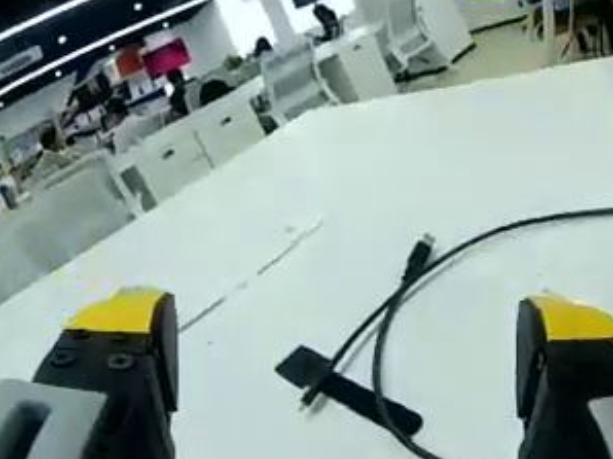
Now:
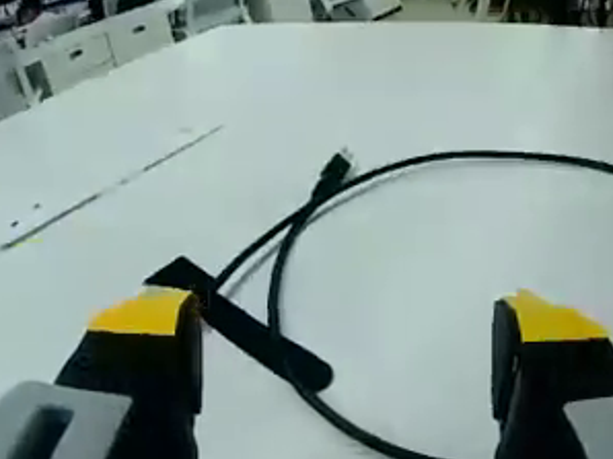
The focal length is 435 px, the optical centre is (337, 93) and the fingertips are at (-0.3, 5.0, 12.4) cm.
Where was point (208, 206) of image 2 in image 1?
[321, 299]
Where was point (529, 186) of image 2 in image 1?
[591, 242]
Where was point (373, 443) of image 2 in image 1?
out of view
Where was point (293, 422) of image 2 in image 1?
out of view
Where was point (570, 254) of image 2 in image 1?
out of view
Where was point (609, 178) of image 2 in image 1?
out of view
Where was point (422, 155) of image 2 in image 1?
[493, 229]
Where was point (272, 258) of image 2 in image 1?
[374, 336]
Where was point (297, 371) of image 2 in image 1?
[396, 422]
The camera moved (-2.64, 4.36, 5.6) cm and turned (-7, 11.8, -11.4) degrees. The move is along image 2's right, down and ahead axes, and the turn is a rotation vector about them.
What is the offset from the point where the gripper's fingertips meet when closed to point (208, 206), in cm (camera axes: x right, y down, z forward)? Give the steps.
Match in image 1: (321, 299)
Lens distortion: too large to triangulate
Depth by eye ≈ 33.6 cm
Right of the camera ≈ -10.5 cm
Down from the camera ≈ 9.3 cm
From the fingertips = (right, down, depth) - fingertips = (-10.5, 9.3, 33.6) - (-0.3, 5.0, 12.4) = (-10.2, 4.3, 21.2) cm
Would closing now pinch that exact spot? no
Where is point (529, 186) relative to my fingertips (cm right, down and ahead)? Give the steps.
Match in image 1: (591, 242)
Lens distortion: too large to triangulate
Depth by eye ≈ 28.3 cm
Right of the camera ≈ 13.6 cm
Down from the camera ≈ 6.6 cm
From the fingertips = (right, down, depth) - fingertips = (13.6, 6.6, 28.3) - (-0.3, 5.0, 12.4) = (13.9, 1.6, 15.9) cm
Would closing now pinch that exact spot? no
